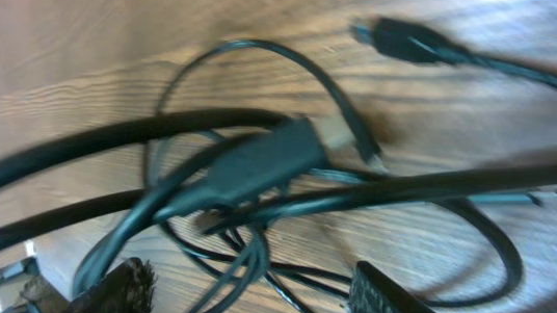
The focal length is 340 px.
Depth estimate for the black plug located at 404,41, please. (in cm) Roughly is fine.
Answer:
I'd estimate 15 centimetres.
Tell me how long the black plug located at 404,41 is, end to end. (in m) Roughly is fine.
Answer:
It measures roughly 0.05 metres.
